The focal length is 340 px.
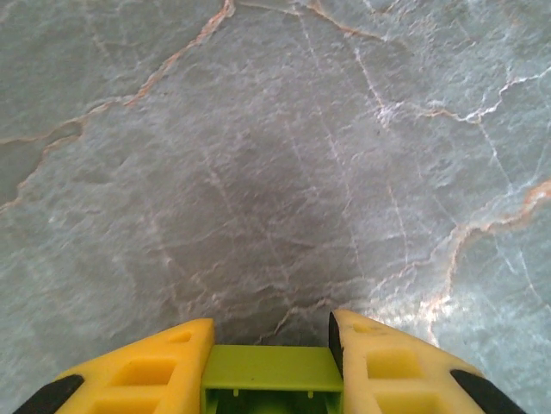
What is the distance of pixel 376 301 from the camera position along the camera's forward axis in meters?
0.10

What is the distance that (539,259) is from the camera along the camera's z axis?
0.326 ft

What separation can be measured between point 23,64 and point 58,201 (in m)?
0.04

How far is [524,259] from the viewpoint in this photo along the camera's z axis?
0.326ft

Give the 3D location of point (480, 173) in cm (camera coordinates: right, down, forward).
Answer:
(6.0, -1.0, 9.7)

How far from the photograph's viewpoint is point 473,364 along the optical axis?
102 millimetres

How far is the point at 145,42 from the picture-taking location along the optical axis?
9.1 centimetres

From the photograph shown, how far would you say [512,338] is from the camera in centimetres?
10.1

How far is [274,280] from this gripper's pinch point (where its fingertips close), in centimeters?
1.4

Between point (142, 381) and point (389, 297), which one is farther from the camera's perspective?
point (389, 297)

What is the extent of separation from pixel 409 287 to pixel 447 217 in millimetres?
23

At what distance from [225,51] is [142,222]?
0.05 meters

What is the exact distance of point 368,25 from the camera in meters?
0.09

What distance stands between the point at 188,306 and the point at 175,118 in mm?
53

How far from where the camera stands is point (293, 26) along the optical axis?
0.300 feet

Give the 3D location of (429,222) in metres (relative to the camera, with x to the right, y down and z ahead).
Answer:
(0.046, 0.004, 0.097)

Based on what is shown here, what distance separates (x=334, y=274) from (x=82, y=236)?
7.2 centimetres

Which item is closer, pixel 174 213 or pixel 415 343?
pixel 415 343

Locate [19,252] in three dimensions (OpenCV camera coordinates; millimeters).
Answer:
(-71, 12, 94)

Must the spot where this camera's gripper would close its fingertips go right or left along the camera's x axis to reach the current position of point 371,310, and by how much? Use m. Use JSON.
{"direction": "right", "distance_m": 0.028}

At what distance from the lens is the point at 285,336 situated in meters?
0.10

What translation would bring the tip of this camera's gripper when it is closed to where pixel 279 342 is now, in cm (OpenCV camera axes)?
(0.1, 0.5, 0.6)

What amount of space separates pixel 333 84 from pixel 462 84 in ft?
0.12

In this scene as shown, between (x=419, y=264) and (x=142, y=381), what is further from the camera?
(x=419, y=264)
